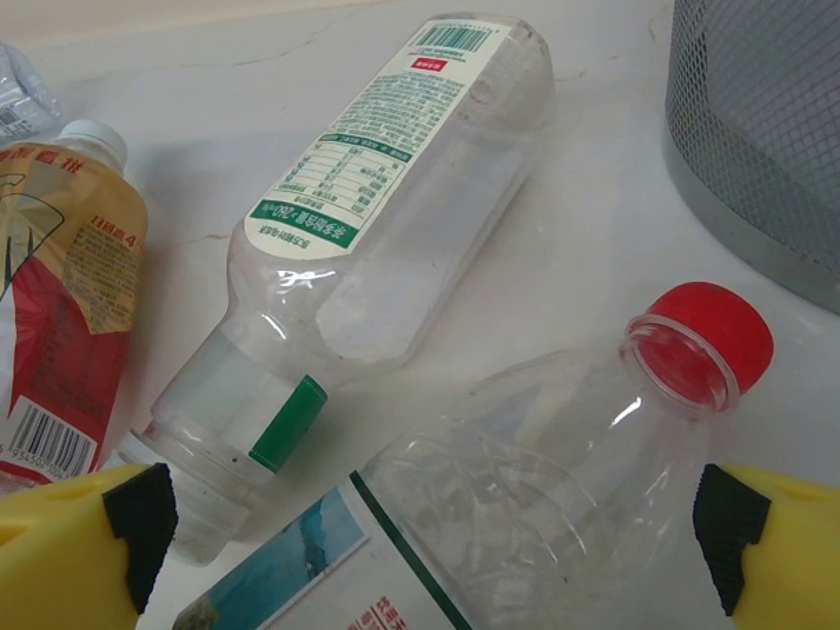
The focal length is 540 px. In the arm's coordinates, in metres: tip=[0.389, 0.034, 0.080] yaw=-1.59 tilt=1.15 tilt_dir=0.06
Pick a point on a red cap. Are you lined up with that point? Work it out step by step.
Red cap: at (714, 333)
Spot straight below the gripper: (479, 582)
Error right in the picture ≈ 0.064 m
Error up in the picture ≈ 0.044 m
Picture right, in the arm's axes = (cos(yaw), sin(yaw)) = (cos(-1.59), sin(-1.59)) = (-0.019, -1.000)
Picture up, in the arm's axes = (-sin(yaw), cos(yaw)) = (1.000, -0.019)
Move = error right × picture right + error up × picture up = 0.064 × (-0.019, -1.000) + 0.044 × (1.000, -0.019) = (0.043, -0.065) m
Target = tip + move = (0.389, 0.034) + (0.043, -0.065) = (0.432, -0.031) m
Distance to move = √(0.043² + (-0.065)²) = 0.078 m
Lined up (within 0.02 m)? 0.078 ≥ 0.02, so no
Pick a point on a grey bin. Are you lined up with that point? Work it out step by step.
Grey bin: at (777, 122)
Spot straight below the gripper: (479, 582)
Error right in the picture ≈ 0.103 m
Error up in the picture ≈ 0.114 m
Picture right, in the arm's axes = (cos(yaw), sin(yaw)) = (cos(-1.59), sin(-1.59)) = (-0.019, -1.000)
Picture up, in the arm's axes = (-sin(yaw), cos(yaw)) = (1.000, -0.019)
Move = error right × picture right + error up × picture up = 0.103 × (-0.019, -1.000) + 0.114 × (1.000, -0.019) = (0.112, -0.105) m
Target = tip + move = (0.389, 0.034) + (0.112, -0.105) = (0.501, -0.071) m
Distance to move = √(0.112² + (-0.105)²) = 0.154 m
Lined up (within 0.02 m)? 0.154 ≥ 0.02, so no
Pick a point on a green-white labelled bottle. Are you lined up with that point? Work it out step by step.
Green-white labelled bottle: at (391, 205)
Spot straight below the gripper: (479, 582)
Error right in the picture ≈ -0.015 m
Error up in the picture ≈ 0.089 m
Picture right, in the arm's axes = (cos(yaw), sin(yaw)) = (cos(-1.59), sin(-1.59)) = (-0.019, -1.000)
Picture up, in the arm's axes = (-sin(yaw), cos(yaw)) = (1.000, -0.019)
Move = error right × picture right + error up × picture up = -0.015 × (-0.019, -1.000) + 0.089 × (1.000, -0.019) = (0.089, 0.013) m
Target = tip + move = (0.389, 0.034) + (0.089, 0.013) = (0.478, 0.047) m
Distance to move = √(0.089² + 0.013²) = 0.090 m
Lined up (within 0.02 m)? 0.090 ≥ 0.02, so no
